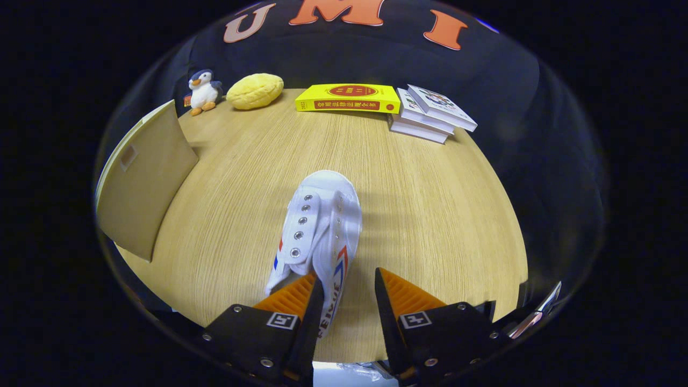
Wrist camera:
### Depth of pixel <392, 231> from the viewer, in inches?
8.7 inches

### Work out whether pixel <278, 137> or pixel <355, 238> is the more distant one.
pixel <278, 137>

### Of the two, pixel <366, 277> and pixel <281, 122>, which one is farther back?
pixel <281, 122>

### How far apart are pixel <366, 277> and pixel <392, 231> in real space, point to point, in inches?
3.0 inches

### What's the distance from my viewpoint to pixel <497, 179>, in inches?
12.8 inches

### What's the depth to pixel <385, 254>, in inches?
8.0 inches

